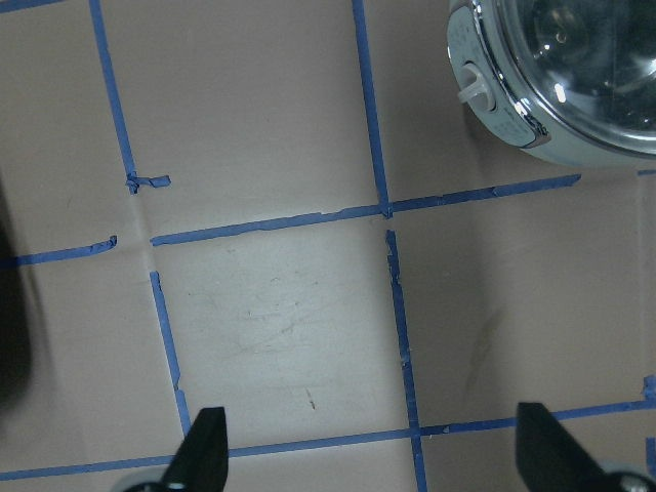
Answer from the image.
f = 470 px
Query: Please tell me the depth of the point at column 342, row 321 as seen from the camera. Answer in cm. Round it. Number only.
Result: 48
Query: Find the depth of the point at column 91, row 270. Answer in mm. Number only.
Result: 478
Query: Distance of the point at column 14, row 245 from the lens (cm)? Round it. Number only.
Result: 48
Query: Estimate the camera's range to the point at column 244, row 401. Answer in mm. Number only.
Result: 497
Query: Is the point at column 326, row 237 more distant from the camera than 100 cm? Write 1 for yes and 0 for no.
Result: 0
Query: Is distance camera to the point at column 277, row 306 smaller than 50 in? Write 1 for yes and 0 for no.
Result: 1
